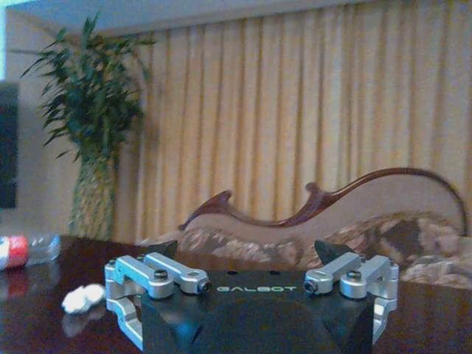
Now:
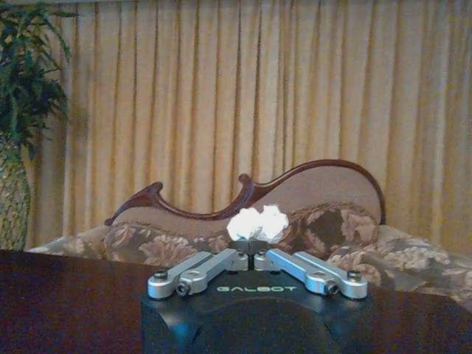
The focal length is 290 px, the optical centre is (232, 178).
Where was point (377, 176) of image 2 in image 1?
[457, 184]
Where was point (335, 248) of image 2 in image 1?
[414, 258]
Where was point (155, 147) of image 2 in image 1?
[221, 158]
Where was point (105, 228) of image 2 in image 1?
[178, 232]
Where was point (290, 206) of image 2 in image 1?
[360, 214]
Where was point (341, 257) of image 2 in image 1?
[424, 266]
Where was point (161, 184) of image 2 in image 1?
[229, 192]
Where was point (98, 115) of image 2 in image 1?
[169, 129]
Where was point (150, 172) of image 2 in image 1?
[215, 181]
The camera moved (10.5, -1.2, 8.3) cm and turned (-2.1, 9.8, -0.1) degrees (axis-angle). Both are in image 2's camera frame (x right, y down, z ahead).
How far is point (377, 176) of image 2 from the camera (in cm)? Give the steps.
In image 1: (457, 184)
Lens distortion: small
Without the rotation = (457, 184) rotated by (2.1, -9.8, 0.1) degrees = (386, 174)
Parallax in x = 386 - 377 = 9 px, too small to triangulate
Estimated depth ≈ 211.3 cm
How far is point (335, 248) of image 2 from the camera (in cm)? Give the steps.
In image 1: (414, 258)
Lens distortion: small
Without the rotation = (414, 258) rotated by (2.1, -9.8, 0.1) degrees = (350, 241)
Parallax in x = 350 - 335 = 15 px
Pixels from centre = 350 - 232 = 118 px
Depth = (focal length × move right - pixels from centre × move ahead) / parallax = (290 × 10.5 - 118 × 8.3) / 15 = (3045 - 979.4) / 15 = 2065.6 / 15 = 137.7 cm
